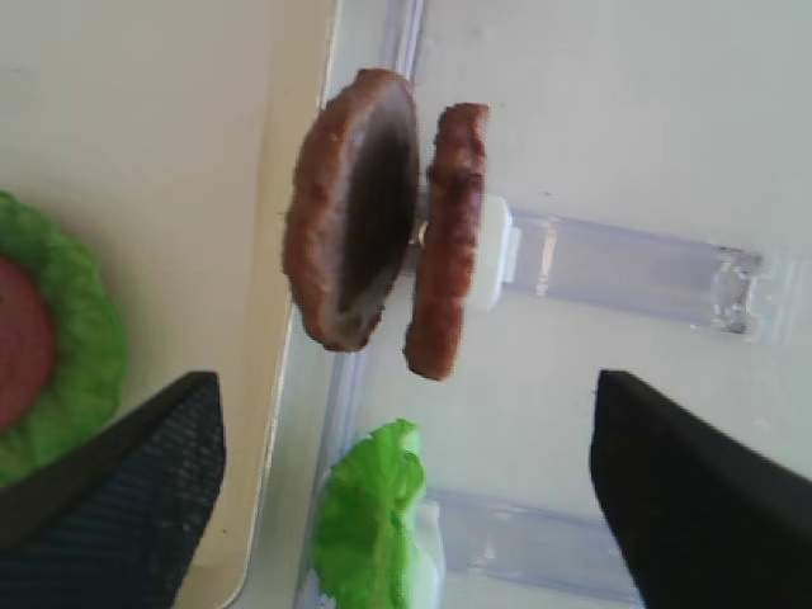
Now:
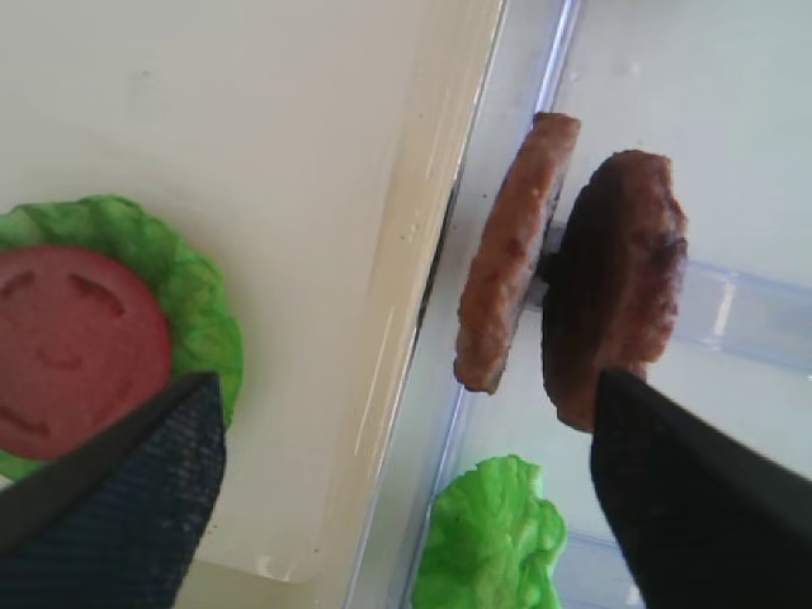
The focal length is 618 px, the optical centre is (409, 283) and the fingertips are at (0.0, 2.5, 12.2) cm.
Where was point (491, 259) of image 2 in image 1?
[299, 206]
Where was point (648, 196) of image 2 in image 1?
[450, 138]
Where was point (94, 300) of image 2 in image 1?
out of view
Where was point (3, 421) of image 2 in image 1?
out of view
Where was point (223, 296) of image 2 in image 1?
[100, 279]
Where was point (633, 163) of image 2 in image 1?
[450, 112]
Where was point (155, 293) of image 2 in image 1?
[36, 281]
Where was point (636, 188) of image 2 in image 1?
[442, 133]
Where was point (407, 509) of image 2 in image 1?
[310, 482]
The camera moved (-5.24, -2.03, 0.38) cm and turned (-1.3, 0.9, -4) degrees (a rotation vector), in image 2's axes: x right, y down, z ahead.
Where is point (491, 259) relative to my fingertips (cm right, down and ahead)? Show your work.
Match in image 1: (299, 206)
Lens distortion: small
Corrected for the turn = (299, 206) rotated by (1.3, -0.9, 4) degrees = (295, 184)
Shift in x = 295 - 491 = -196 px
Pixels from centre = 295 - 409 = -114 px
Depth = (focal length × move right - pixels from centre × move ahead) / shift = (618 × (-5.24) - (-114) × 0.38) / (-196) = (-3238.32 - (-43.32)) / (-196) = -3195 / (-196) = 16.3 cm
Right of the camera = (x - centre x) × depth / focal length = (491 - 409) × 16.3 / 618 = 2.2 cm
Down from the camera = (y - centre y) × depth / focal length = (259 - 283) × 16.3 / 618 = -0.6 cm
Offset = (right, down, depth) - fingertips = (2.2, -0.6, 16.3) - (0.0, 2.5, 12.2) = (2.2, -3.1, 4.1) cm
If I closed now, would that point be between the fingertips? no
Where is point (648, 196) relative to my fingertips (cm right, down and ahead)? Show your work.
Match in image 1: (450, 138)
Lens distortion: small
Corrected for the turn = (450, 138) rotated by (1.3, -0.9, 4) degrees = (451, 126)
Shift in x = 451 - 648 = -197 px
Pixels from centre = 451 - 409 = 42 px
Depth = (focal length × move right - pixels from centre × move ahead) / shift = (618 × (-5.24) - 42 × 0.38) / (-197) = (-3238.32 - 15.96) / (-197) = -3254.28 / (-197) = 16.5 cm
Right of the camera = (x - centre x) × depth / focal length = (648 - 409) × 16.5 / 618 = 6.4 cm
Down from the camera = (y - centre y) × depth / focal length = (196 - 283) × 16.5 / 618 = -2.3 cm
Offset = (right, down, depth) - fingertips = (6.4, -2.3, 16.5) - (0.0, 2.5, 12.2) = (6.4, -4.8, 4.3) cm
If I closed now, would that point be between the fingertips? no
